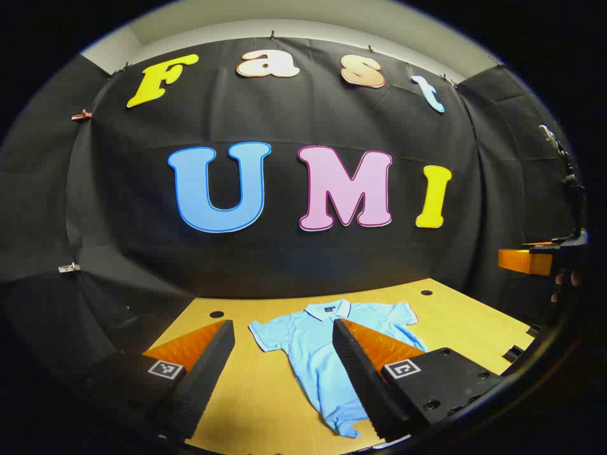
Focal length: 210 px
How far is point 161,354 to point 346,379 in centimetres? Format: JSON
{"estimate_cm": 44.0}
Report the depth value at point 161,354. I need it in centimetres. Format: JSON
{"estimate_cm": 7.1}
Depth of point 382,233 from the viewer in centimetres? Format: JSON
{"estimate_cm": 73.5}
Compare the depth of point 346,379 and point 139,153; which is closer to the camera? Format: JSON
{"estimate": "point 346,379"}
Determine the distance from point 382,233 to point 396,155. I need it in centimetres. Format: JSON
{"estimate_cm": 34.1}
